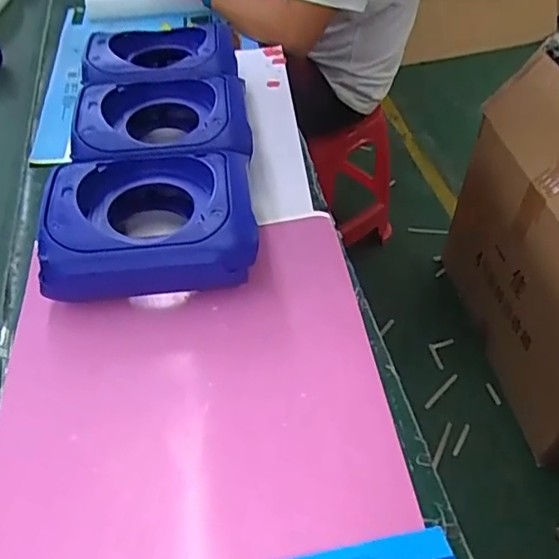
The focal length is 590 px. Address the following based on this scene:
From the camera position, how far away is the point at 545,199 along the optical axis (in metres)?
1.122

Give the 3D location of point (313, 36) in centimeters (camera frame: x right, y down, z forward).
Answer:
(6.4, -46.5, 112.9)

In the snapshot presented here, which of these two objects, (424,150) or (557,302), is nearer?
(557,302)

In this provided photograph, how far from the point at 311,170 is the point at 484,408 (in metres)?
0.836

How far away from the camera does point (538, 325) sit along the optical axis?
119.9 centimetres

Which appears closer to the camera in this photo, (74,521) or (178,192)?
(74,521)

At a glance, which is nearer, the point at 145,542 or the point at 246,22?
the point at 145,542

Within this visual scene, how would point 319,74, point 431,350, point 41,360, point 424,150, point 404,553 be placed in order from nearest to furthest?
point 404,553, point 41,360, point 319,74, point 431,350, point 424,150

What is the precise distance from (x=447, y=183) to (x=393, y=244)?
40.1 centimetres

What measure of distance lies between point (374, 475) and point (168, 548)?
7.30 inches

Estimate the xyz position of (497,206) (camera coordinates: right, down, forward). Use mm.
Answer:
(487, -162, 1317)

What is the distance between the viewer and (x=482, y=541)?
48.07 inches

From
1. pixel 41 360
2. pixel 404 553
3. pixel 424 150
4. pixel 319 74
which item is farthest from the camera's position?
pixel 424 150

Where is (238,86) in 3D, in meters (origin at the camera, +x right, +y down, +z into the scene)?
(-0.053, -0.248, 0.758)

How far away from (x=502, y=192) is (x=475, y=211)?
99mm

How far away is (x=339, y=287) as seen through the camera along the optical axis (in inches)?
26.16

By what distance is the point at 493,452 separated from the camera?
1299 millimetres

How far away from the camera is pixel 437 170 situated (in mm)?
1917

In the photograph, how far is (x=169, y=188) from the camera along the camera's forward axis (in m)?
0.664

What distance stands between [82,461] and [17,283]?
0.763 feet

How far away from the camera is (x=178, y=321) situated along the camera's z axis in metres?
0.624

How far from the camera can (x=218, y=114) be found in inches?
28.94

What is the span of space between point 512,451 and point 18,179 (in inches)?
44.31
